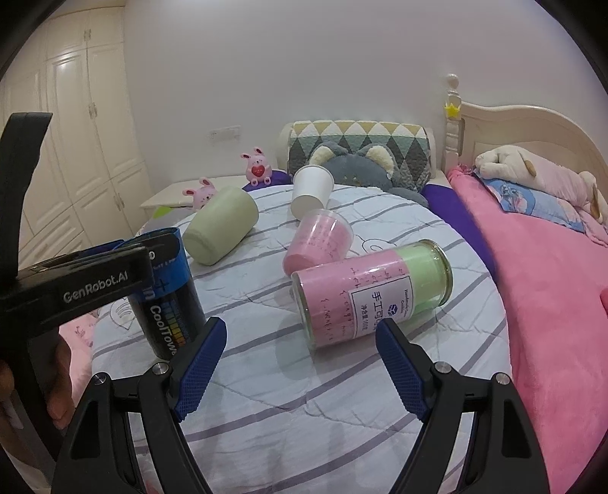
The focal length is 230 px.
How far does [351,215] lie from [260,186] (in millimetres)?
641

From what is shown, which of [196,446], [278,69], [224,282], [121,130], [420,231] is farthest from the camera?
[121,130]

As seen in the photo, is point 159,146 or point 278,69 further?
point 159,146

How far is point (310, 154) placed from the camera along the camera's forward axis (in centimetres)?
99.8

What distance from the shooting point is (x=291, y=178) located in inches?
41.76

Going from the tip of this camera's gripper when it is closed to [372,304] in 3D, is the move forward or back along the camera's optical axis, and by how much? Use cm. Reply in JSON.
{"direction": "forward", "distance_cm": 3.2}

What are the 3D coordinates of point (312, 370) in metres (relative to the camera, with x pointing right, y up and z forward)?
(0.010, -0.089, 0.176)

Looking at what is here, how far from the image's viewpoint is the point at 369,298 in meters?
0.161

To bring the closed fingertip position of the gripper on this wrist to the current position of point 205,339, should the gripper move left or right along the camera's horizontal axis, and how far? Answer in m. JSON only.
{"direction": "left", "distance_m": 0.042}

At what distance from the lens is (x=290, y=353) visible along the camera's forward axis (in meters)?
0.192

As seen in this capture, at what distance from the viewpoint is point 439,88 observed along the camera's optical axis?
2.425 ft

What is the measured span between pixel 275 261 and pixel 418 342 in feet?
0.637

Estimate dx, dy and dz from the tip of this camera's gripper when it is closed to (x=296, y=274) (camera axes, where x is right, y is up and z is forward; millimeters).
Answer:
(-4, 26, 50)

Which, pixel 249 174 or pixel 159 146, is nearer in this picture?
pixel 249 174

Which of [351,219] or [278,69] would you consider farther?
[278,69]

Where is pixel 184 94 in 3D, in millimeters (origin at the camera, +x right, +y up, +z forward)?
(-779, 1122, 1134)

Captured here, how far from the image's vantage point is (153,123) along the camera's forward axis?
133.5cm

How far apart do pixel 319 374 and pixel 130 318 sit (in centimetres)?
23.7

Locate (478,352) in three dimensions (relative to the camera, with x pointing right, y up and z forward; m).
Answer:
(0.162, -0.083, 0.155)

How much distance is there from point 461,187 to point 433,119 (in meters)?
0.386

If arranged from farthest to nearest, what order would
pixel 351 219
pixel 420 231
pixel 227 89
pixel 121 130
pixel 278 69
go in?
pixel 121 130 > pixel 227 89 > pixel 278 69 > pixel 351 219 > pixel 420 231

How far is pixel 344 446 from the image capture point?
121mm

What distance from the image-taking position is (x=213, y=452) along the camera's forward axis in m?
0.121

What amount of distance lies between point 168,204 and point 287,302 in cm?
134.9

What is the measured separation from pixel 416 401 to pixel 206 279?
0.270 metres

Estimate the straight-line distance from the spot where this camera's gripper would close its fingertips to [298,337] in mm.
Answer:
83

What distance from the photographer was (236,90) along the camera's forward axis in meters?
1.062
